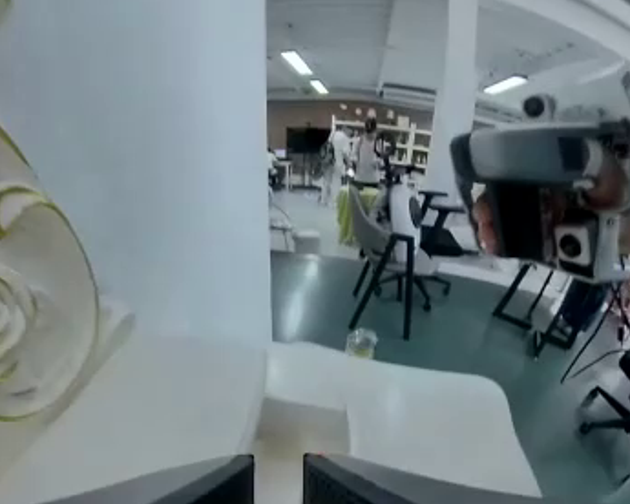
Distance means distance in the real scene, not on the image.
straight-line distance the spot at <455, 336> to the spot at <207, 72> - 62.0 in
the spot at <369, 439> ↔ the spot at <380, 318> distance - 53.5 in
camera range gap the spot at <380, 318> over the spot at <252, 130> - 37.6 in
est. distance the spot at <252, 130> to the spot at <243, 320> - 16.5 in
